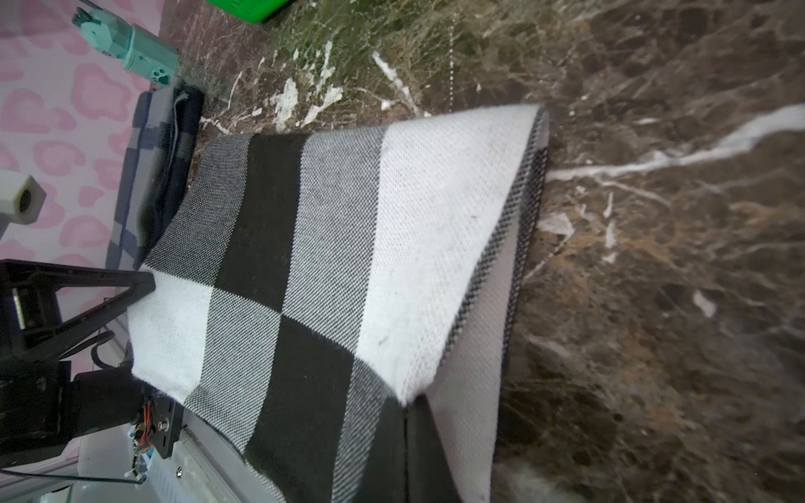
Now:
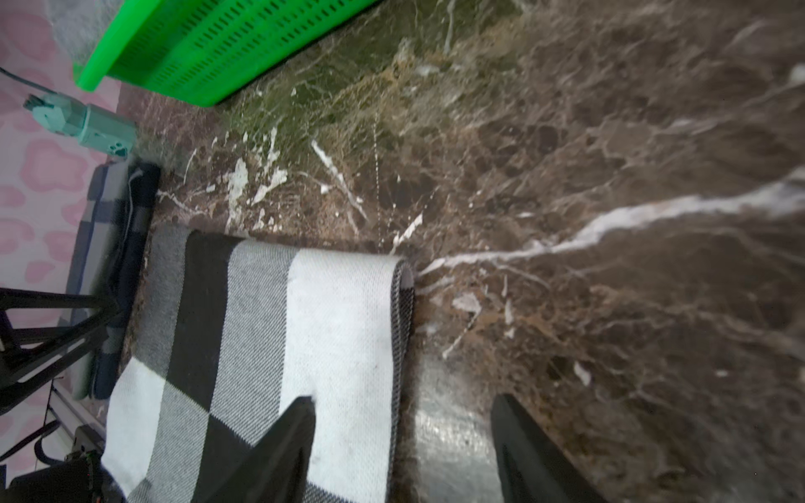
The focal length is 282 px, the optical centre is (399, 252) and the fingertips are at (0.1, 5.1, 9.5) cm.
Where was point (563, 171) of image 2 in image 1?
[709, 64]
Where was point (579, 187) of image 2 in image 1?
[731, 83]
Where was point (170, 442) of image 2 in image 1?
[229, 349]
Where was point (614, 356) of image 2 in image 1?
[754, 285]
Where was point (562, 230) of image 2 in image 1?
[699, 137]
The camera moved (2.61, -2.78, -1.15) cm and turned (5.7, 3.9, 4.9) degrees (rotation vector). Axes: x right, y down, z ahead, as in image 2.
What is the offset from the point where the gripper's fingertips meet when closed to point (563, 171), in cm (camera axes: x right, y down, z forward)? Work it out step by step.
In image 1: (709, 64)
Lens distortion: small
Corrected for the turn = (709, 64) rotated by (-5.7, -3.9, -4.9) degrees = (640, 91)
Parallax in y = 91 - 171 = -80 px
Pixels from centre = 91 - 252 = -161 px
Depth = (focal length · move down - pixels from centre · move ahead) / parallax = (282 · (-2.78) - (-161) · (-1.15)) / (-80) = (-783.96 - 185.15) / (-80) = -969.11 / (-80) = 12.1 cm
Right of the camera ≈ 7.0 cm
Down from the camera ≈ -3.2 cm
From the fingertips = (right, down, depth) - fingertips = (7.0, -3.2, 12.1) - (0.1, 5.1, 9.5) = (6.9, -8.3, 2.6) cm
Would closing now pinch that exact spot? no
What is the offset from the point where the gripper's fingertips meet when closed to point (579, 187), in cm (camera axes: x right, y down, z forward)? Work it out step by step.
In image 1: (731, 83)
Lens distortion: small
Corrected for the turn = (731, 83) rotated by (-5.7, -3.9, -4.9) degrees = (661, 106)
Parallax in x = 661 - 579 = 82 px
Pixels from centre = 661 - 399 = 262 px
Depth = (focal length · move right - pixels from centre · move ahead) / parallax = (282 · 2.61 - 262 · (-1.15)) / 82 = (736.02 - (-301.3)) / 82 = 1037.32 / 82 = 12.7 cm
Right of the camera ≈ 8.1 cm
Down from the camera ≈ -2.7 cm
From the fingertips = (right, down, depth) - fingertips = (8.1, -2.7, 12.7) - (0.1, 5.1, 9.5) = (8.0, -7.8, 3.2) cm
Would closing now pinch that exact spot? no
